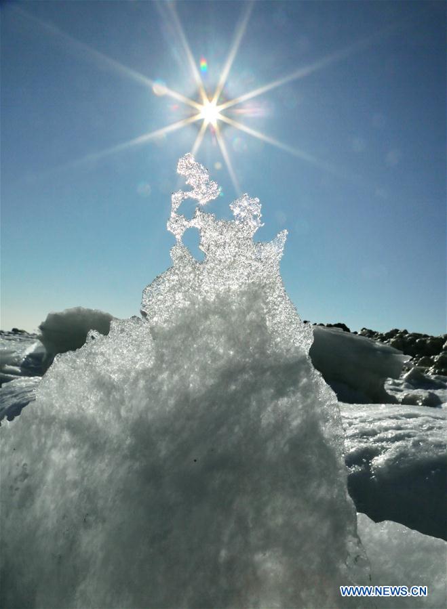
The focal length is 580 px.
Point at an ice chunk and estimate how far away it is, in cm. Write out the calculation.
Pixel: (355, 364)
Opposite edges: (313, 343), (395, 399)
Size in the image = sqrt((395 - 313)**2 + (399 - 343)**2) = 99 px
True size ~ 53.7 cm
Distance from the camera = focal length * true size / size in the image = 580 * 53.7 / 99 = 314.6 cm
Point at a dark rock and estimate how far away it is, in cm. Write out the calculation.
Pixel: (421, 399)
Opposite edges: (402, 398), (440, 400)
Size in the image = sqrt((440 - 402)**2 + (400 - 398)**2) = 38 px
True size ~ 18.6 cm
Distance from the camera = focal length * true size / size in the image = 580 * 18.6 / 38 = 283.9 cm
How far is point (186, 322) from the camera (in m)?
1.403
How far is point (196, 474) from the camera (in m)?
1.299
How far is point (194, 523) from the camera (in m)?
1.277
